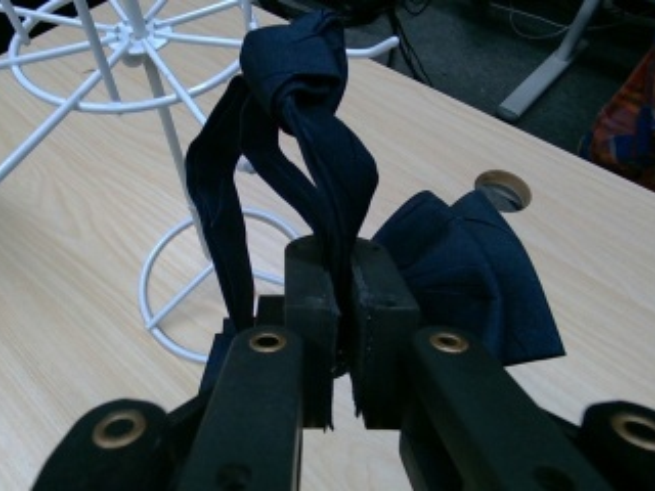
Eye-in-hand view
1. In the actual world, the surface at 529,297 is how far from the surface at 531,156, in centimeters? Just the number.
36.5
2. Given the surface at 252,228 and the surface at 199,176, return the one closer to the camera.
surface at 199,176
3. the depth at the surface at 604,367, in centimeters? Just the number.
32.4
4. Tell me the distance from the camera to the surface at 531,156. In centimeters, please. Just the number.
43.3
